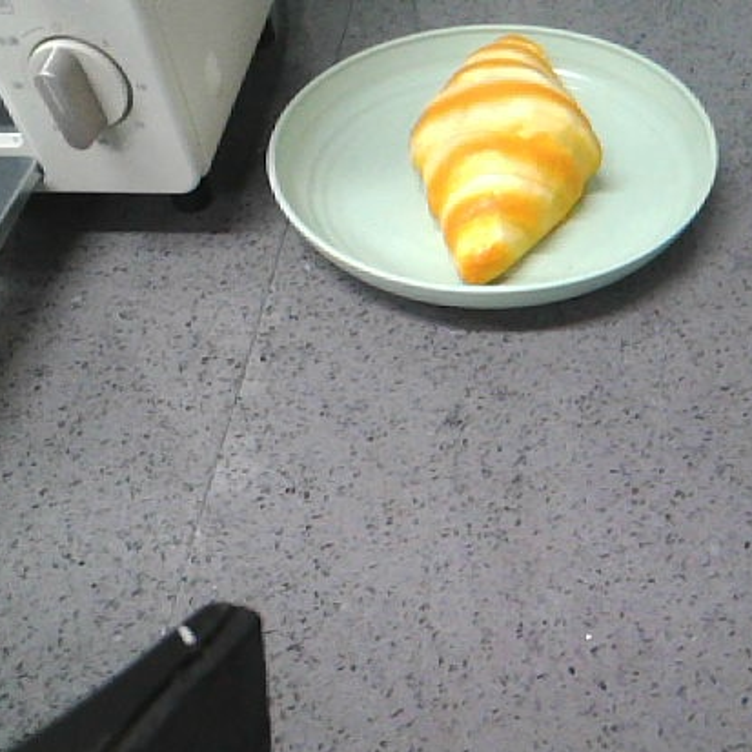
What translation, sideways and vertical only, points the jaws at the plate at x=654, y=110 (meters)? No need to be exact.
right by 0.07; up by 0.06

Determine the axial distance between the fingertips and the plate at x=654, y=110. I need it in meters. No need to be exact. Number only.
0.36

